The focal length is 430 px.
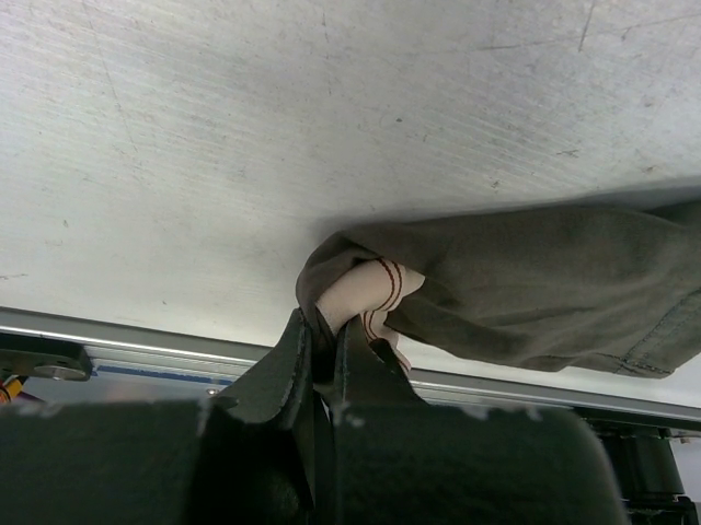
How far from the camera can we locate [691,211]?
12.6cm

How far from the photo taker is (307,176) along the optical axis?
12.3 centimetres

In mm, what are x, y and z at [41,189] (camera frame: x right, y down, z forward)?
(-95, -24, 132)

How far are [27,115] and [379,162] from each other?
8.9 cm

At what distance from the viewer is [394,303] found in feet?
0.487

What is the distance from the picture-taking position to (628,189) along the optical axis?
123mm

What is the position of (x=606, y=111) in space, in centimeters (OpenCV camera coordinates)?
(6.0, -3.6, 9.9)

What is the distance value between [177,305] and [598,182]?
180 millimetres

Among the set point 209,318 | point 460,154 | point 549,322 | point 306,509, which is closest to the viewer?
point 306,509

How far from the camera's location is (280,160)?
0.117 meters

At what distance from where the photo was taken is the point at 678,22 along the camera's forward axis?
0.264 feet

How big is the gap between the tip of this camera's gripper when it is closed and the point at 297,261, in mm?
29

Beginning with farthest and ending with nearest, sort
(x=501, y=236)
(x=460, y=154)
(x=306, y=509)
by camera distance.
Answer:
(x=501, y=236)
(x=460, y=154)
(x=306, y=509)

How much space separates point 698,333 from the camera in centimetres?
18.0

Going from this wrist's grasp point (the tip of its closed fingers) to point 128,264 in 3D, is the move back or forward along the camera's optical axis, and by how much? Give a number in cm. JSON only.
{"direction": "forward", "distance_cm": 2.2}

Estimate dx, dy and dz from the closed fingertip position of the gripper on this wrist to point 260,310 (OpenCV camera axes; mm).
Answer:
(-37, 3, 58)

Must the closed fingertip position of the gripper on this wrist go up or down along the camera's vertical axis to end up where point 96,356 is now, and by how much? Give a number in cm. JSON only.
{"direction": "down", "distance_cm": 4.3}

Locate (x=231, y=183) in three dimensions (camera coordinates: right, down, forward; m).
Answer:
(-0.034, -0.025, 0.126)

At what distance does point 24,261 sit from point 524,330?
0.203 m

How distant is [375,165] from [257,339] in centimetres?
15.4

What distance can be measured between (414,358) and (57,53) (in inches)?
8.99

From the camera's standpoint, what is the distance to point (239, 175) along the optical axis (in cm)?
12.3

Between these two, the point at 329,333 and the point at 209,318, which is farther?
the point at 209,318

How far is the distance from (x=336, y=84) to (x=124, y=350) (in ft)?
0.823

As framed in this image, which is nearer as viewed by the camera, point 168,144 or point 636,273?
point 168,144

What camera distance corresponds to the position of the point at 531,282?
0.144m
